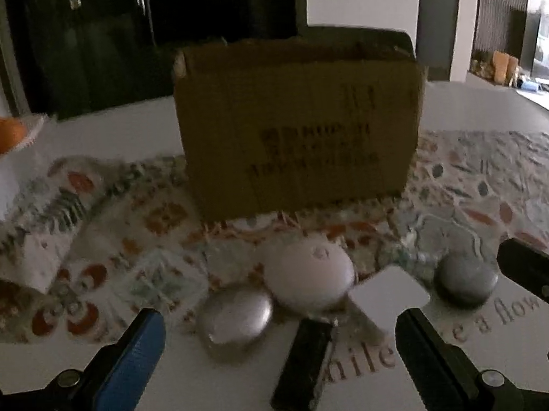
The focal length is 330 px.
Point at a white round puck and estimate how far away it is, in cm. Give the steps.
Position in the image: (310, 276)
Opposite edges: (264, 283), (354, 268)
Size in the image = √((354 - 264)² + (283 - 268)²) = 91 px
Physical size ≈ 6.9 cm
Distance from the camera = focal length · physical size / size in the image = 330 · 6.9 / 91 = 25.0 cm
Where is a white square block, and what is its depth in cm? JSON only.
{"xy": [390, 301], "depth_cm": 22.2}
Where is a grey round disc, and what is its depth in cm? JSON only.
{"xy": [467, 286], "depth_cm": 22.4}
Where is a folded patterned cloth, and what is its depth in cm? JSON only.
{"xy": [28, 229], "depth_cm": 24.1}
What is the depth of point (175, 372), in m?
0.206
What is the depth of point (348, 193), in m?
0.336
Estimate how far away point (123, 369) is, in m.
0.078
